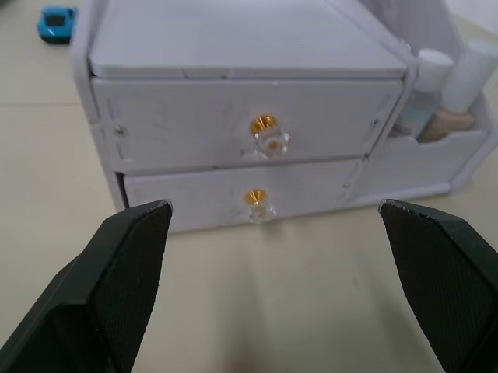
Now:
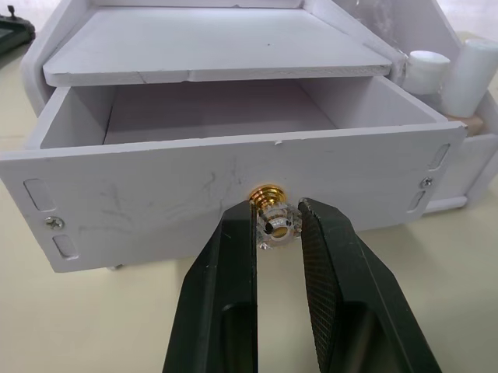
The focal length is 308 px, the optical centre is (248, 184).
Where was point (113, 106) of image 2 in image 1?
hidden
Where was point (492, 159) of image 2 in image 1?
[477, 153]
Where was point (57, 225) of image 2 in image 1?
moved
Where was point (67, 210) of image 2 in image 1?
moved
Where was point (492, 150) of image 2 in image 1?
[478, 145]
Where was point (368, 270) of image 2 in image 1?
on the gripper
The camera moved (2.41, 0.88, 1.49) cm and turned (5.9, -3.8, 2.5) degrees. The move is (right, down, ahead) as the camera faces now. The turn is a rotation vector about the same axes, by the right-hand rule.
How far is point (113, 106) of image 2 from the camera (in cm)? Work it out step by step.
In image 1: hidden, so can't triangulate
Estimated depth ~ 17.2 cm
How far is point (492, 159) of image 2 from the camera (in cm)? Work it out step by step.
In image 1: (477, 153)
Lens distortion: too large to triangulate
Estimated depth ~ 21.9 cm
